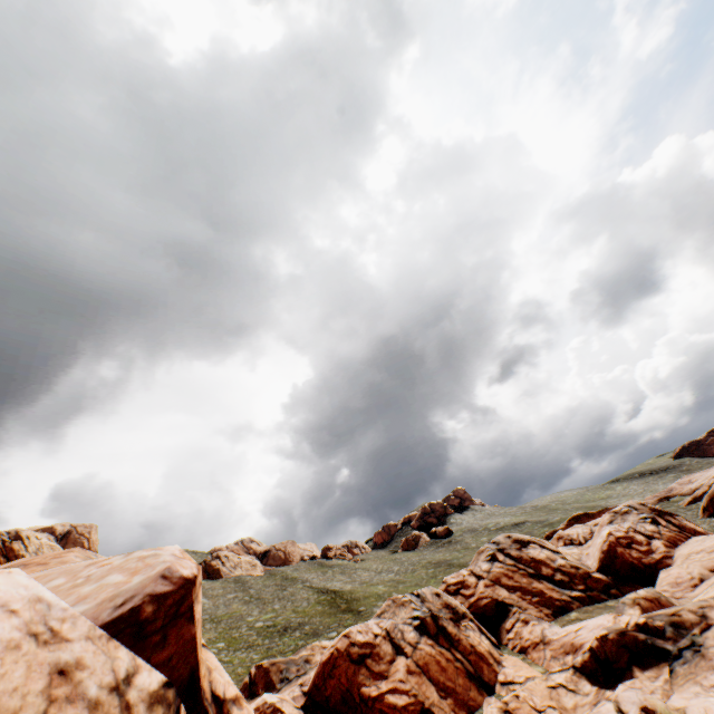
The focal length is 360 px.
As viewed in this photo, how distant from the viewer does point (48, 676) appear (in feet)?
18.9

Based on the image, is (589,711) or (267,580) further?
(267,580)

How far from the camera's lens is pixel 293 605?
55531 mm

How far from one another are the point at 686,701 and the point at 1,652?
2764cm

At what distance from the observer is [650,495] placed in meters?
62.1

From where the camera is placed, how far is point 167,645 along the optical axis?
1031 cm

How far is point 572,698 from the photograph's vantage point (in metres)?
21.2

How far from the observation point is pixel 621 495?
239 feet

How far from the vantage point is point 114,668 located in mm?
6730

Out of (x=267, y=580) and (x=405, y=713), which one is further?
(x=267, y=580)

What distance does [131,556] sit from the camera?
41.3 ft

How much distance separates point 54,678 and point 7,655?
2.70 ft

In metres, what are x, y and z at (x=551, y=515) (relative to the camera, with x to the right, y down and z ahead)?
(39.98, 32.65, 73.31)

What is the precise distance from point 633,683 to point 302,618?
136 feet

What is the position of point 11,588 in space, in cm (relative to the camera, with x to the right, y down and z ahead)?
(-635, 426, 656)

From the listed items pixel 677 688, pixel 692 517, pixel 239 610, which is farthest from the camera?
pixel 239 610

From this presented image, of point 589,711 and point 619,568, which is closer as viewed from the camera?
point 589,711

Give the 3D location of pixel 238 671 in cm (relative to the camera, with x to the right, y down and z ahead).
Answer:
(-1280, 3384, 3847)

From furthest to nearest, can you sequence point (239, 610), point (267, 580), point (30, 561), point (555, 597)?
point (267, 580)
point (239, 610)
point (555, 597)
point (30, 561)

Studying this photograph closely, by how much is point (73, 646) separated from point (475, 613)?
3812cm

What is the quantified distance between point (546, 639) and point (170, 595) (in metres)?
30.4

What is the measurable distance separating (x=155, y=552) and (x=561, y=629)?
32394mm

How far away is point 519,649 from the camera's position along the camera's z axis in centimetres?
2917
